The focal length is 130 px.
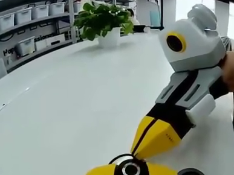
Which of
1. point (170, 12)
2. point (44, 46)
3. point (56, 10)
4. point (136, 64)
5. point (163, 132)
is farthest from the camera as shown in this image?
point (170, 12)

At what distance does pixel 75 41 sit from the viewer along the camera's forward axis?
237.5 cm

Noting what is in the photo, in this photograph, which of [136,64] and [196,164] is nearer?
[196,164]

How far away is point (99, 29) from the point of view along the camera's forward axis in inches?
27.31

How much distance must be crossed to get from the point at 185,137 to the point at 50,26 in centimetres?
305.4

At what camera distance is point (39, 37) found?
2178mm

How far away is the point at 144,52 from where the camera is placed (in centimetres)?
60.4

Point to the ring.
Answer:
(118, 160)

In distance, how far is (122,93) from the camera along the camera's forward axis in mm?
285

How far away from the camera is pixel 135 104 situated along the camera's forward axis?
244mm

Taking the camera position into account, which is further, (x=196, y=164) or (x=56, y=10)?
(x=56, y=10)

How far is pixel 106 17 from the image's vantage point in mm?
652

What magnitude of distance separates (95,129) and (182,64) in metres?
0.161

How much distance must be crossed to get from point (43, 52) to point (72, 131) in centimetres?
260.9

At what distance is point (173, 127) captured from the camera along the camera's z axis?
0.104m

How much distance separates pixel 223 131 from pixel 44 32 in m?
3.024

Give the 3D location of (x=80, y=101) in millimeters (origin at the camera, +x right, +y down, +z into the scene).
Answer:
(-82, 28, 273)

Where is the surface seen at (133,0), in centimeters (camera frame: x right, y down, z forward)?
(44.1, -308.1, 369.5)
